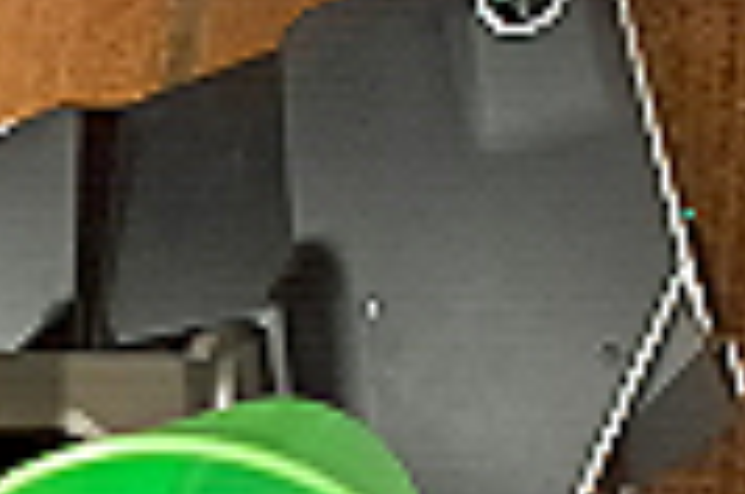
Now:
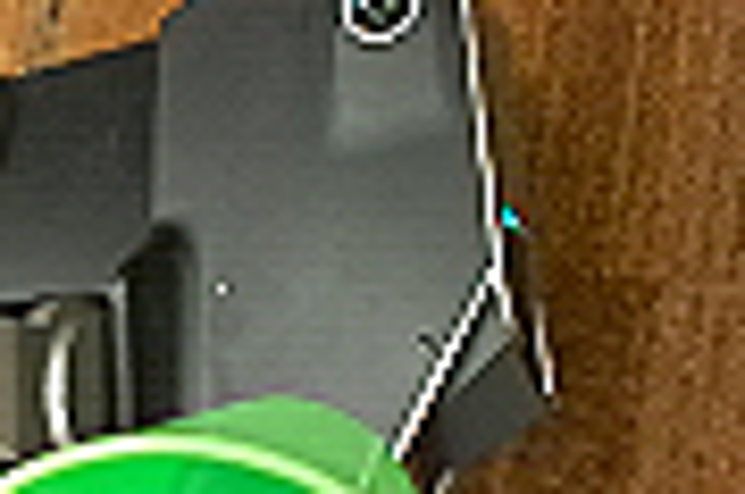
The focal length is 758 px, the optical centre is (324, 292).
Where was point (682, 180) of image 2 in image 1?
out of view
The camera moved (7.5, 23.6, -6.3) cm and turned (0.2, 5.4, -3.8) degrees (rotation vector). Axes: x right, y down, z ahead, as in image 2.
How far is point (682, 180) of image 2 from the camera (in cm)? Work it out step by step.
Match in image 1: out of view, so can't triangulate
Estimated depth ≈ 67.1 cm
